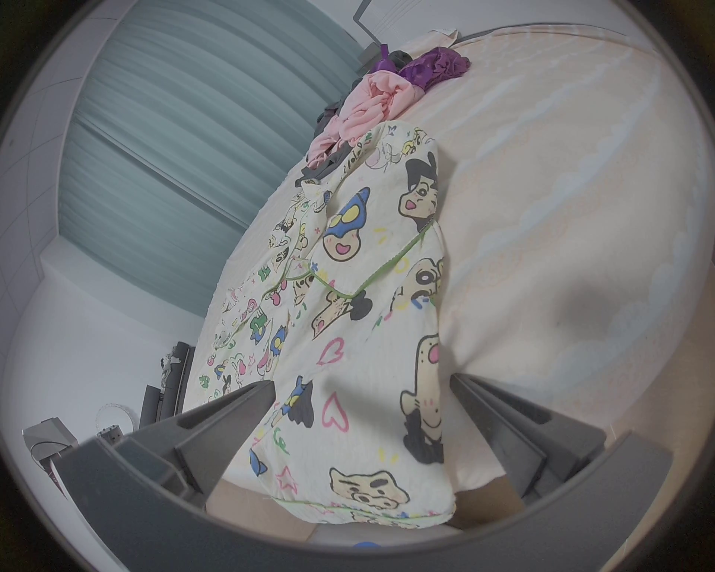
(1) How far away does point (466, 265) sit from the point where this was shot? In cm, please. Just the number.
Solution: 9.6
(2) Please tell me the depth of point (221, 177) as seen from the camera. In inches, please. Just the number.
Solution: 48.8
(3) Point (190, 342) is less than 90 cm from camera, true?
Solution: no
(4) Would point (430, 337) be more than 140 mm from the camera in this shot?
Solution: no
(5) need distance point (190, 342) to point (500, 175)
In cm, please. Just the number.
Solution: 295.1
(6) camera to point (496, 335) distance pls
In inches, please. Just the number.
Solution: 2.8
